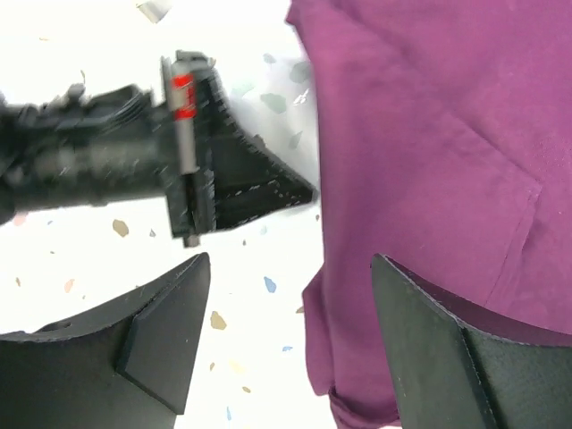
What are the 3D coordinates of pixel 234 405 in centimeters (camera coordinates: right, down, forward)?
(-5.2, 16.4, 31.0)

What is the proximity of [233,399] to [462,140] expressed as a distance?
27.5 cm

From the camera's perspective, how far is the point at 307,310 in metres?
0.221

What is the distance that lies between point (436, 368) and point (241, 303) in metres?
0.227

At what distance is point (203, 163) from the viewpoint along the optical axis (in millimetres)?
187

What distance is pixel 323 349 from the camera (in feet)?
0.737

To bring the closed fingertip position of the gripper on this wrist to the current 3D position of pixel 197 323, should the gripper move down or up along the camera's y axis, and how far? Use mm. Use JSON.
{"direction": "down", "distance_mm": 20}

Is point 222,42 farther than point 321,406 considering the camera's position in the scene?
No

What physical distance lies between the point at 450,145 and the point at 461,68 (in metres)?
0.042

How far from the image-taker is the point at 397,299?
0.112m

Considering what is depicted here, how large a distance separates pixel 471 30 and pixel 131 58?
0.794 ft

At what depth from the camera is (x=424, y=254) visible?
19.4cm

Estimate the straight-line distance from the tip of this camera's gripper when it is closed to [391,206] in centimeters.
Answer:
7.1

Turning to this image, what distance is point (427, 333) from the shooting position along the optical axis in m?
0.087

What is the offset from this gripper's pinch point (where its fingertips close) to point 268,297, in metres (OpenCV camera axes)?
(-0.019, 0.045, 0.138)

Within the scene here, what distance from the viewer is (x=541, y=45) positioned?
0.176 meters

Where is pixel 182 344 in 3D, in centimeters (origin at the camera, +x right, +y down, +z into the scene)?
(-3.5, 4.0, 11.2)

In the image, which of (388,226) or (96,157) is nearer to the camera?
(96,157)

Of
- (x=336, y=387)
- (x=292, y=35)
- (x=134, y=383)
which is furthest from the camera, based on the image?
(x=292, y=35)

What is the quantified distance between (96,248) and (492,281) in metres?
0.308

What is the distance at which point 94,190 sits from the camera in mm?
178

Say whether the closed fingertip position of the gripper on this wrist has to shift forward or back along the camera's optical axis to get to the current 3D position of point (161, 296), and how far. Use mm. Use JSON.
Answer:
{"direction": "back", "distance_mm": 53}

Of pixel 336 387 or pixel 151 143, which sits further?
pixel 336 387

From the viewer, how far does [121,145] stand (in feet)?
0.560

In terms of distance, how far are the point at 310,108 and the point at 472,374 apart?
224 millimetres

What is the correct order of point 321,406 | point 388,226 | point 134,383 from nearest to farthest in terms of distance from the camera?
point 134,383 → point 388,226 → point 321,406

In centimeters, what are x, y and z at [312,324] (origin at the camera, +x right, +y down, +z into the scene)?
(1.2, 6.6, 22.1)
